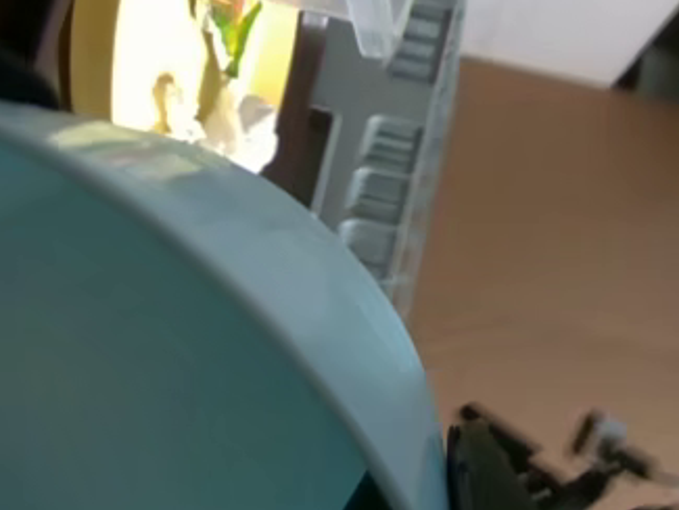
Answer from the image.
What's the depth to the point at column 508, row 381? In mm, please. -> 1111mm.
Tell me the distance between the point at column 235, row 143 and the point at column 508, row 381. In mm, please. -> 891mm.
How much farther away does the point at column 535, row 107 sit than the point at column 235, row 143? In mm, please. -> 794mm.
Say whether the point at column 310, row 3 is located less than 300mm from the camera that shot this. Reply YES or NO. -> YES.
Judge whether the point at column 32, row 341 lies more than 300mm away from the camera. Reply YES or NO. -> NO.
